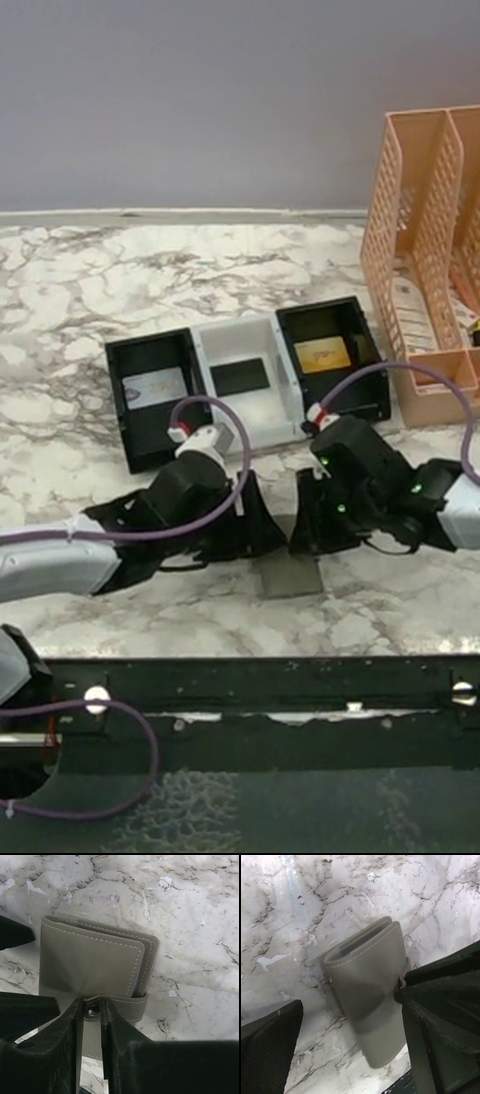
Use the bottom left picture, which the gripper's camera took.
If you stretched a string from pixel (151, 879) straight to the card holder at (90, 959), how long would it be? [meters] Around 0.06 m
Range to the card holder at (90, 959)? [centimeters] Around 14 cm
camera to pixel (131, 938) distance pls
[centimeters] Around 15 cm
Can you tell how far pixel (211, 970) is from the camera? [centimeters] Around 14 cm
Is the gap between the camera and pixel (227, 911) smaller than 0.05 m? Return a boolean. False
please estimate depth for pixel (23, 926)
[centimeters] Around 16 cm
